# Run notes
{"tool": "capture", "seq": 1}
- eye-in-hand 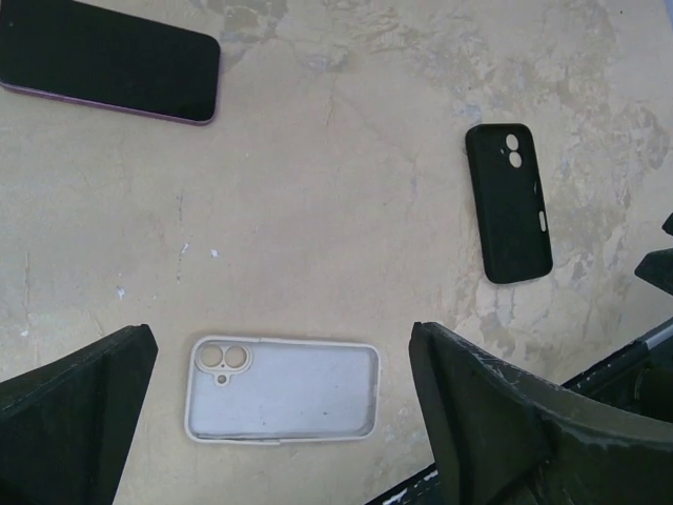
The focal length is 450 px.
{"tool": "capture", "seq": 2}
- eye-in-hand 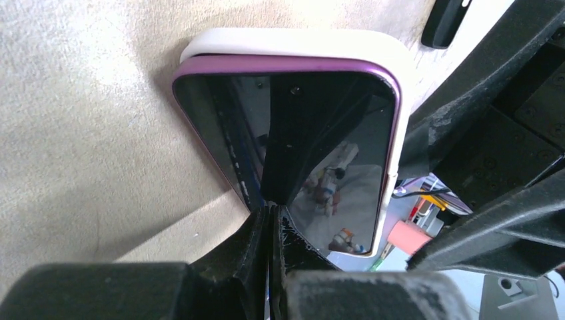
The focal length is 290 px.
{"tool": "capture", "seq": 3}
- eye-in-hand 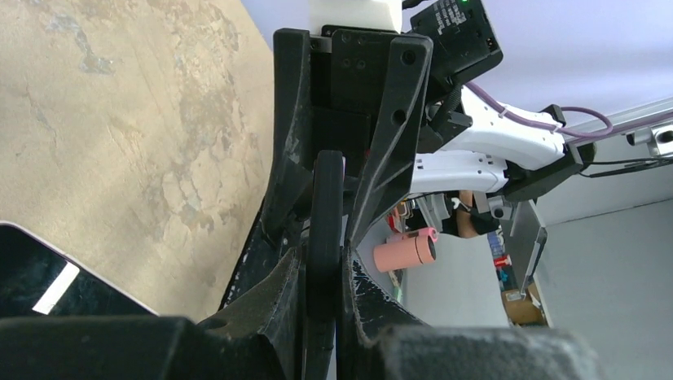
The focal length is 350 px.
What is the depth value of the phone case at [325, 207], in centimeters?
13.5
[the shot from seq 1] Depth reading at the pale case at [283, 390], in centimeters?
34.3
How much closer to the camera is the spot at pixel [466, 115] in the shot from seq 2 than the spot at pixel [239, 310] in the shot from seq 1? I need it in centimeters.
19.2
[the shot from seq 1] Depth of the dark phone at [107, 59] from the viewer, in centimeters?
30.9
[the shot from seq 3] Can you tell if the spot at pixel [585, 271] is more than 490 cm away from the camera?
No
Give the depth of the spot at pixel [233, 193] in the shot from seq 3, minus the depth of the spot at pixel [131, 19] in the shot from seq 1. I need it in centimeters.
14.0
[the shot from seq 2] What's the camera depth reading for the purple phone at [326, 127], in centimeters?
10.4
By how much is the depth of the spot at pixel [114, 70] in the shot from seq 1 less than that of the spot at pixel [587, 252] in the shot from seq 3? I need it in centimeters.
258.5
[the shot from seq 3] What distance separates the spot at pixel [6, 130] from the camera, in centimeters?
25.6
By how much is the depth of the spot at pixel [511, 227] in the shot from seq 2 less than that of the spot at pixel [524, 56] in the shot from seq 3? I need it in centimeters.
53.0
